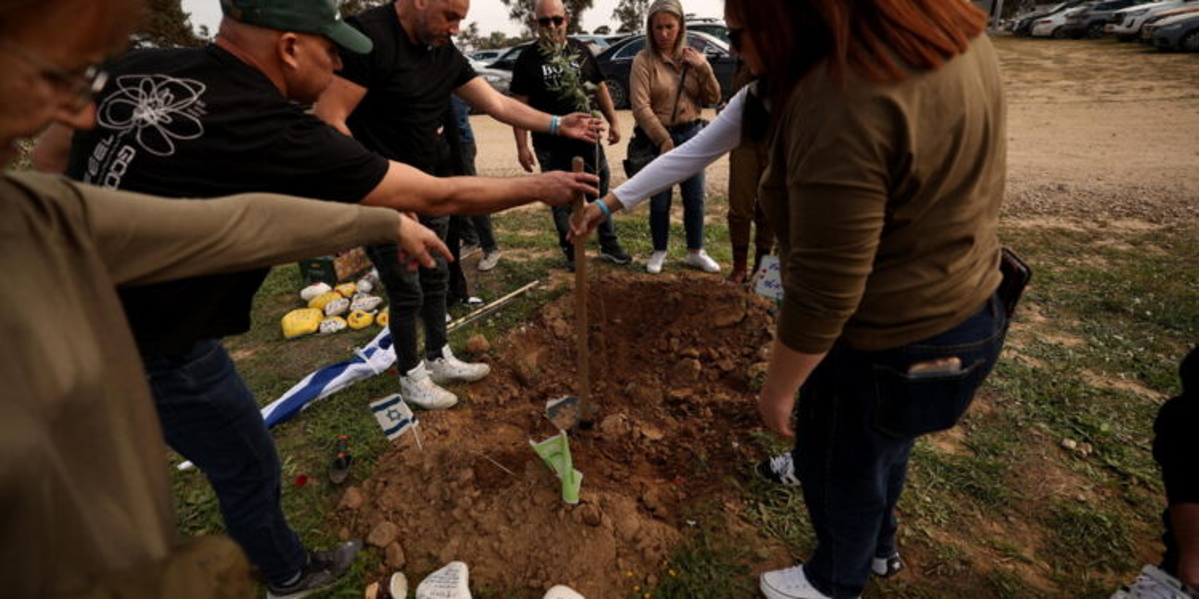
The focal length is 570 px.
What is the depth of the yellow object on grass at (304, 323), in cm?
439.1
